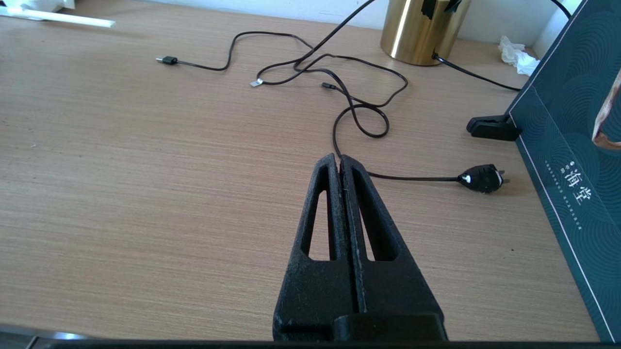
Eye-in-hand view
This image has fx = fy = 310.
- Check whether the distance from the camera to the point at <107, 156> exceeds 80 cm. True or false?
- False
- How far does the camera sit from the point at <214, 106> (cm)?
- 41 cm
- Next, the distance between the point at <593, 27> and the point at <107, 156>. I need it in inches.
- 20 in
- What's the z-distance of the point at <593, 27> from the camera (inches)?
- 12 in
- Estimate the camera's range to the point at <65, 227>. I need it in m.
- 0.29 m
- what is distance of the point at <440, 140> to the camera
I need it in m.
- 0.39 m
